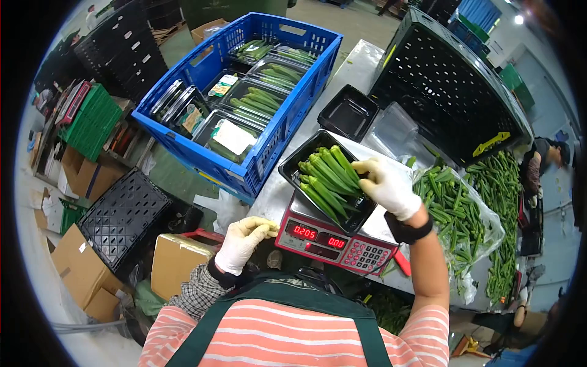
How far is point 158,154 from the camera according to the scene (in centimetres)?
126.5

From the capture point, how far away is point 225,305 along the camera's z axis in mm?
199

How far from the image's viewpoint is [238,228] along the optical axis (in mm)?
305

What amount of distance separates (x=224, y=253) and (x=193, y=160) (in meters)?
0.34

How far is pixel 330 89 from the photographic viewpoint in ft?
2.08

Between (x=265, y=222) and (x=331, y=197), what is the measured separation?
135 millimetres

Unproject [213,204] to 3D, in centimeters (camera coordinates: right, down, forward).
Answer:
(-62.7, 13.8, 124.1)

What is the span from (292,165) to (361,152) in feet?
0.59

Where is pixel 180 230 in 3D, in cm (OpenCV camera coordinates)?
(-79.7, 29.9, 103.4)

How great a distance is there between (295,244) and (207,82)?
615mm

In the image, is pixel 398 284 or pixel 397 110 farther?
pixel 397 110

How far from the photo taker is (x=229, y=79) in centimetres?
55.6

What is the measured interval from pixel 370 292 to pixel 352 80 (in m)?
1.37

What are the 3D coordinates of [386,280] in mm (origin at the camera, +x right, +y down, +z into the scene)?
(265, 292, 478)

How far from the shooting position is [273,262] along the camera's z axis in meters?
1.16

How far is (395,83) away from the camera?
705mm

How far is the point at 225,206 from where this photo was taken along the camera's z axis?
4.072 feet

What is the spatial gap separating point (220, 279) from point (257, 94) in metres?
0.48

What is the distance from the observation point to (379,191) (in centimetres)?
28.3
